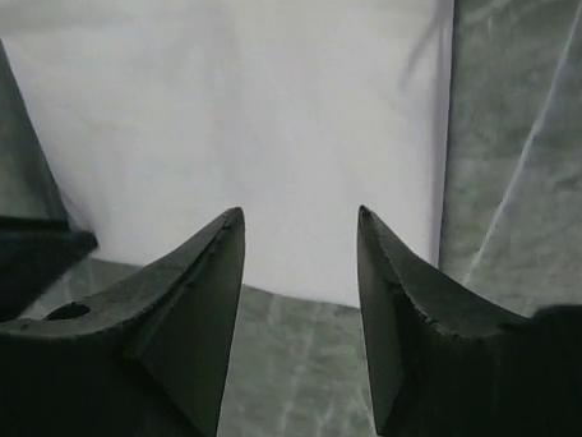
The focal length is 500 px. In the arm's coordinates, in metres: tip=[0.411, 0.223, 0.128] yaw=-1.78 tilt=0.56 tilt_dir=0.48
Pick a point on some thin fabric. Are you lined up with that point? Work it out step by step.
Thin fabric: at (222, 26)
Spot straight below the gripper: (389, 107)
Error right in the picture ≈ -0.072 m
Error up in the picture ≈ 0.037 m
Picture right, in the arm's axes = (cos(yaw), sin(yaw)) = (cos(-1.78), sin(-1.78)) = (-0.208, -0.978)
Picture up, in the arm's axes = (-sin(yaw), cos(yaw)) = (0.978, -0.208)
Move = error right × picture right + error up × picture up = -0.072 × (-0.208, -0.978) + 0.037 × (0.978, -0.208) = (0.051, 0.063) m
Target = tip + move = (0.411, 0.223) + (0.051, 0.063) = (0.462, 0.286) m
Distance to move = √(0.051² + 0.063²) = 0.081 m
Lined up (within 0.02 m)? 0.081 ≥ 0.02, so no
